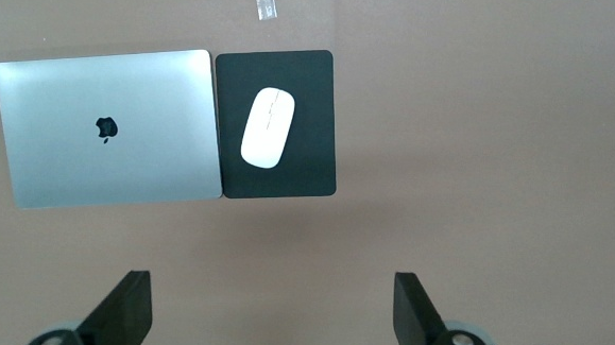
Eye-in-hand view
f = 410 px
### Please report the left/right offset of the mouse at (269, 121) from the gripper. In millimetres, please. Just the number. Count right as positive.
-32

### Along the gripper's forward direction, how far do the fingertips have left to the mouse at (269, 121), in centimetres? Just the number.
40

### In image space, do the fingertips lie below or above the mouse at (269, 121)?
below

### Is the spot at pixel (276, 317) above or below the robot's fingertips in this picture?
below

